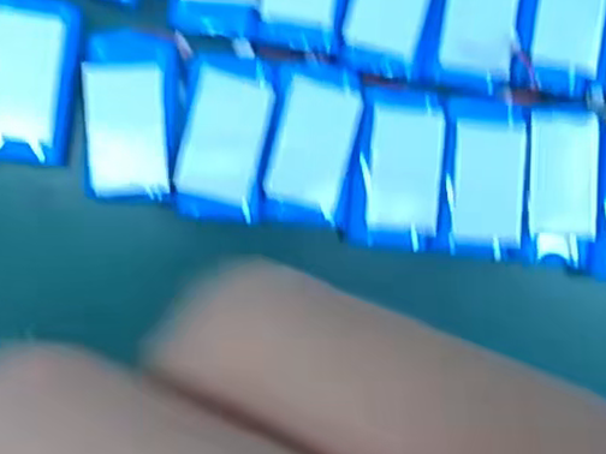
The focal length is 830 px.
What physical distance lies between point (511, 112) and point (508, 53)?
0.083 feet

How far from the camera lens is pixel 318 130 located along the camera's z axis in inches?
13.76

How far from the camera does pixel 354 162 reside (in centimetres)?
35.4

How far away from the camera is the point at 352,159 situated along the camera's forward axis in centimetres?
35.4

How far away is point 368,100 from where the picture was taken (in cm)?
35.1

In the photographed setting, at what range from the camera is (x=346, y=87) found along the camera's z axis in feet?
1.150

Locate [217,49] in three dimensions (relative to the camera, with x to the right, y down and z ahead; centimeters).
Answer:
(-3.7, -7.6, 35.6)

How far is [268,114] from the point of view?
34.4 centimetres

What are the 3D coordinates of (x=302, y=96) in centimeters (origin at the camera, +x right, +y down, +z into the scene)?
(0.0, -5.5, 34.9)

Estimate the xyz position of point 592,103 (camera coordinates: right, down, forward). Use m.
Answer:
(0.127, -0.054, 0.364)

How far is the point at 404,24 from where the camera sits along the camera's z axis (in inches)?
13.81

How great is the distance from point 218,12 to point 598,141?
0.173 m

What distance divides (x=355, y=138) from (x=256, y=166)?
0.143 feet

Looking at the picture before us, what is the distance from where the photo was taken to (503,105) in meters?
0.362

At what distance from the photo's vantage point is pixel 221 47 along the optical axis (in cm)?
35.6

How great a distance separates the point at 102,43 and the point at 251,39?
62 mm

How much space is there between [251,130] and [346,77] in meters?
0.046

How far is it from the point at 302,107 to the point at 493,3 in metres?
0.094
